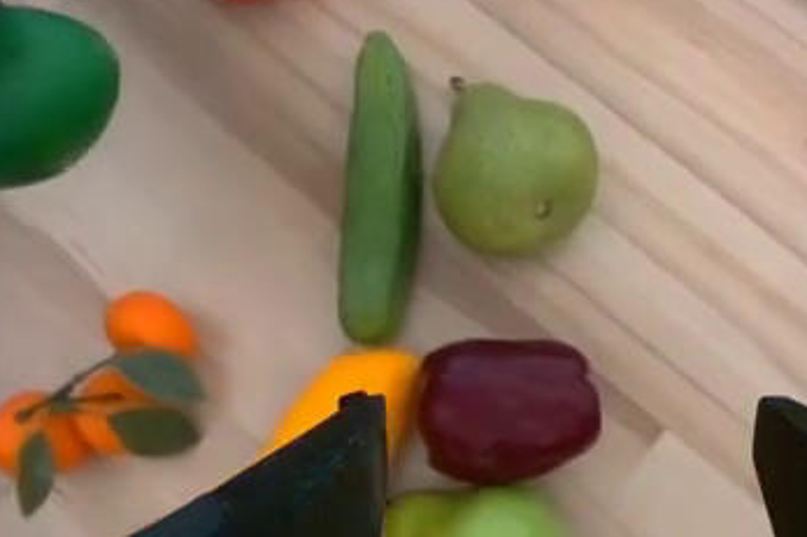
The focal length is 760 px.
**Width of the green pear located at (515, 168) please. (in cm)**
around 8cm

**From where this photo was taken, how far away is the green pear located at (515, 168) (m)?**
around 0.34m

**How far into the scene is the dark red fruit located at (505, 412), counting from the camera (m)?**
around 0.33m

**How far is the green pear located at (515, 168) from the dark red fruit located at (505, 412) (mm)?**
around 108mm

